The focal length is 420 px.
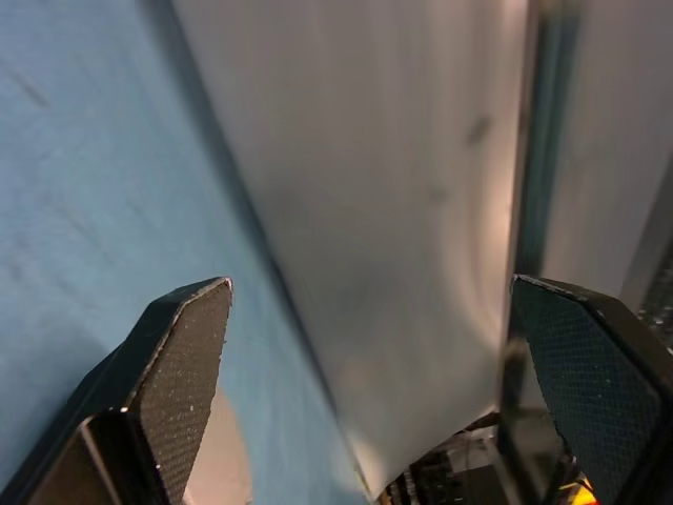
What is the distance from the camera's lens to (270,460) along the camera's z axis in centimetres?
40.3

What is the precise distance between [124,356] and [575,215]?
0.83m

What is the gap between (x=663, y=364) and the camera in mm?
63

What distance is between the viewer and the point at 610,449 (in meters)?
0.07

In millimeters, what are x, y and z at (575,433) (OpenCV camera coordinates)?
(48, 36, 80)

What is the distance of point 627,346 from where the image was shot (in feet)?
0.22

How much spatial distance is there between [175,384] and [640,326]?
0.08 meters

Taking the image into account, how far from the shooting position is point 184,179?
0.38m

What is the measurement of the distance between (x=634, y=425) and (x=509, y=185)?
2.654 feet

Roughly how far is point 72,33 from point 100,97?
0.04 m

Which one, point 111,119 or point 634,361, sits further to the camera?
point 111,119

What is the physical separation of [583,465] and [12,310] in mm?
174

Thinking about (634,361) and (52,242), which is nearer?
(634,361)

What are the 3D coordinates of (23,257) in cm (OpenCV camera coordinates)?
(-11.9, 0.1, 15.6)

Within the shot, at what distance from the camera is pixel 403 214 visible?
790 mm

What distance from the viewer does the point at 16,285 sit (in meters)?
0.15

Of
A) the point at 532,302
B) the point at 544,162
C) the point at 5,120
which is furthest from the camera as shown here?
the point at 544,162

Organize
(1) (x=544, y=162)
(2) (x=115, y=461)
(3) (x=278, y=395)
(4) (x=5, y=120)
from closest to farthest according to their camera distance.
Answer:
(2) (x=115, y=461)
(4) (x=5, y=120)
(3) (x=278, y=395)
(1) (x=544, y=162)

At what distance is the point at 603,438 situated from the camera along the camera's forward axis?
7.1cm

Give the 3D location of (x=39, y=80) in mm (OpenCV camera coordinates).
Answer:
(-144, -86, 198)

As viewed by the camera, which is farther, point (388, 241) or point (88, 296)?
point (388, 241)

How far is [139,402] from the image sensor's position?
0.195ft

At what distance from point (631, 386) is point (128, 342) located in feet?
0.27
